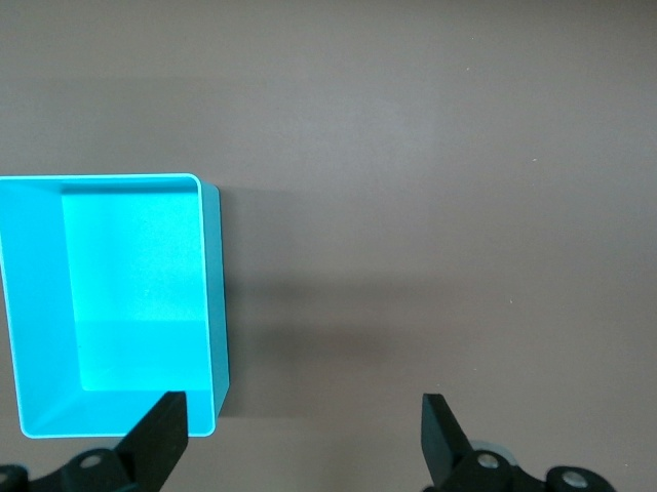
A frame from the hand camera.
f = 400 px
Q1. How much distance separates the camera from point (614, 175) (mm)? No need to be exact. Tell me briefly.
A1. About 512 mm.

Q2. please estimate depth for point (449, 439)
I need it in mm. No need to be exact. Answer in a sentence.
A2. Its depth is about 117 mm.

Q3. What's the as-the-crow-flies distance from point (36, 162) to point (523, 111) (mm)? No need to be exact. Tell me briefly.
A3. Looks like 629 mm.

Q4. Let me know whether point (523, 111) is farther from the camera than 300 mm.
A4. Yes.

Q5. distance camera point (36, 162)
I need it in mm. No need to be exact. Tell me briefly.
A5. About 513 mm.

